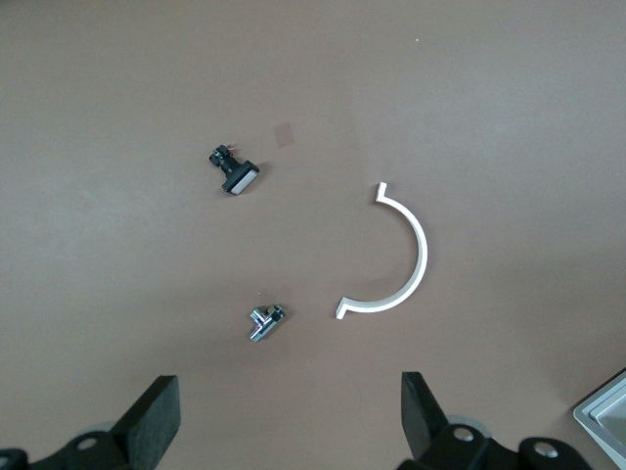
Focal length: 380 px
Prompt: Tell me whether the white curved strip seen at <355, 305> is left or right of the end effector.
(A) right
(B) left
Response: (A)

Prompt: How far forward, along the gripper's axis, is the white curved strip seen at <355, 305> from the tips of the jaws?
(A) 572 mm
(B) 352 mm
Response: (B)

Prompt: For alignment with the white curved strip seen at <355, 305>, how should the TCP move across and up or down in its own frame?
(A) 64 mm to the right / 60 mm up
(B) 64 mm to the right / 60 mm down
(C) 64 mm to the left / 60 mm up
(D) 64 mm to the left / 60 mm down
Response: (B)

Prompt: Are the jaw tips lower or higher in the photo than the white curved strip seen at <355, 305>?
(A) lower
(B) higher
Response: (A)

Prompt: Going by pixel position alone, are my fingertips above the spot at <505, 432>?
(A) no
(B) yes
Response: (B)

